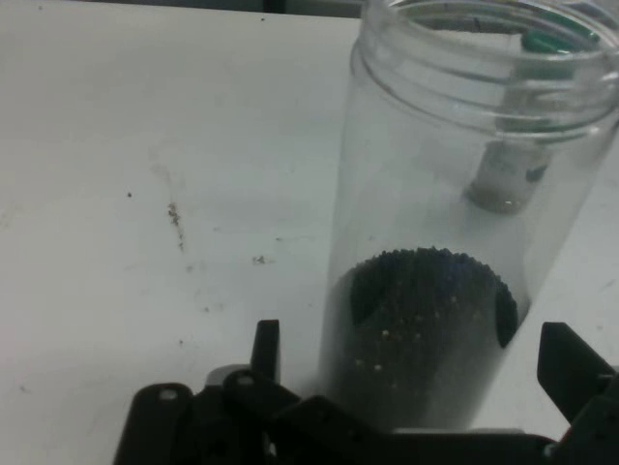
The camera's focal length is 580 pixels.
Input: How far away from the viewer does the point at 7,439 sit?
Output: 233 mm
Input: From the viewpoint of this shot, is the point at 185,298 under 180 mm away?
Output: no
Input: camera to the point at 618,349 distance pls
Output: 282 mm
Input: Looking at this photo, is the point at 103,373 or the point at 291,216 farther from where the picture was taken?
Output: the point at 291,216
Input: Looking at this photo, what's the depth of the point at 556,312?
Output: 296 mm
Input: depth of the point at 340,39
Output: 501 mm
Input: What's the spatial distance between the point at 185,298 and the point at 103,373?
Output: 52 mm
